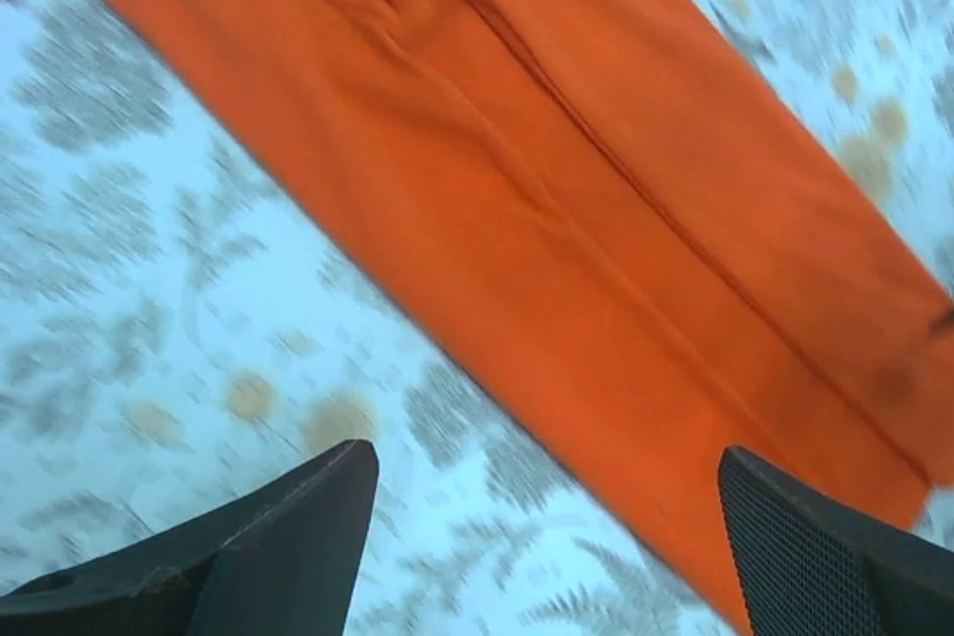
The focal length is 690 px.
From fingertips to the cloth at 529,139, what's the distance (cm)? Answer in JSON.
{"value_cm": 22.0}
